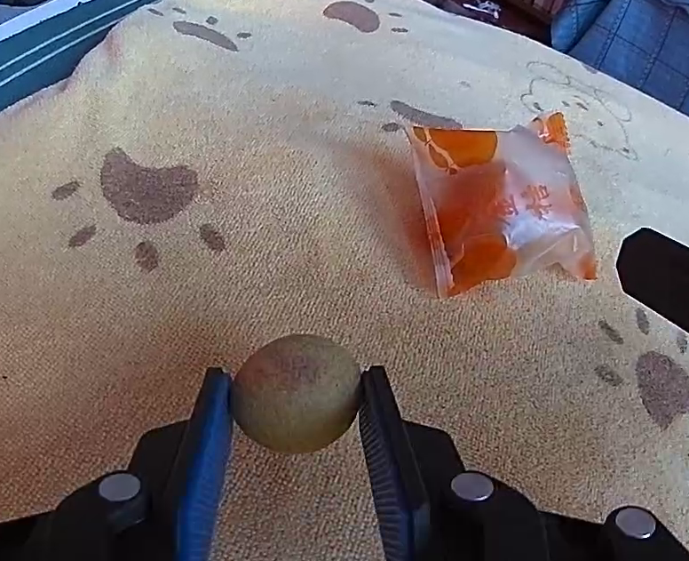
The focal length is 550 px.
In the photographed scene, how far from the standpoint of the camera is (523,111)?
34.3 cm

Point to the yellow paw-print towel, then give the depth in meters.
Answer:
(35, 298), 0.155 meters

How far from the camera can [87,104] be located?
215 millimetres

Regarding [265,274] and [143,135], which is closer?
[265,274]

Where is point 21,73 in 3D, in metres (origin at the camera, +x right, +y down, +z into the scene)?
(-0.179, -0.114, 0.251)

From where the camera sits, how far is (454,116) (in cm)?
30.8

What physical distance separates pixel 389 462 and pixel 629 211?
26.8 cm

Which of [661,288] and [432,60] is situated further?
[432,60]

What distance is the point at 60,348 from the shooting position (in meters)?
0.147

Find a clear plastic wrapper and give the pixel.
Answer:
[501,213]

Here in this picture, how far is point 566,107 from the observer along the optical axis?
36.7cm

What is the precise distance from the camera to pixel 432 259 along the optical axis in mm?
207

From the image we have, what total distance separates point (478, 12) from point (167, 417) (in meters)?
1.595

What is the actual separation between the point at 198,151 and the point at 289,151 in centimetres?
4.1

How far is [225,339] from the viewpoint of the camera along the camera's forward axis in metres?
0.169

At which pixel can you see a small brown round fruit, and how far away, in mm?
(296,394), 113 mm

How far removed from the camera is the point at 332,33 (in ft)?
1.167

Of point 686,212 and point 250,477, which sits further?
point 686,212

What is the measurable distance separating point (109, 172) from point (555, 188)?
0.585 ft

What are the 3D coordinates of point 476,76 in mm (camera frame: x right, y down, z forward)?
(95, -141, 359)
